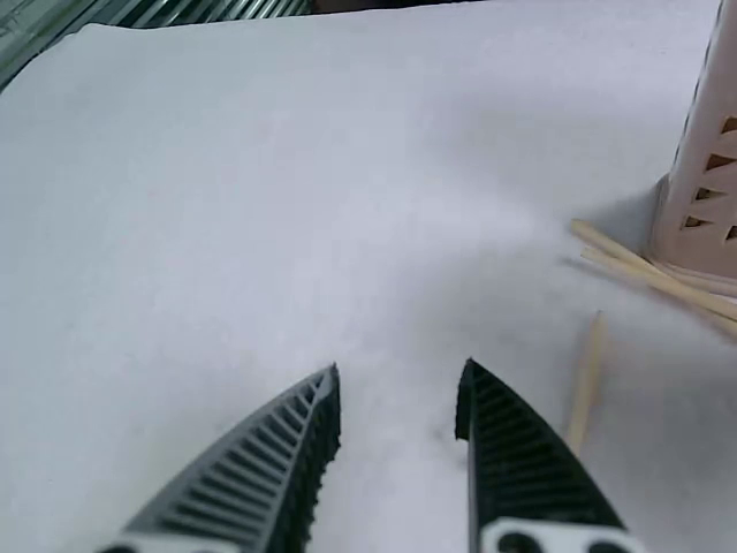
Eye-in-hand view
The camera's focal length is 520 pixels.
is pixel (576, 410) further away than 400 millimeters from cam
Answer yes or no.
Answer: No.
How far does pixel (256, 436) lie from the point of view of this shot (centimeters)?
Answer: Approximately 10.1 centimeters.
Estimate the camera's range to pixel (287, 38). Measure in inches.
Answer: Approximately 17.0 inches.
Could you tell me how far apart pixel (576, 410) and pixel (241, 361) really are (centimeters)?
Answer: Approximately 14.5 centimeters.
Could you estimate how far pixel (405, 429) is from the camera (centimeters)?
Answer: Approximately 20.6 centimeters.
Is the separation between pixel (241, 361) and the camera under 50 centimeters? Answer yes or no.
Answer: Yes.
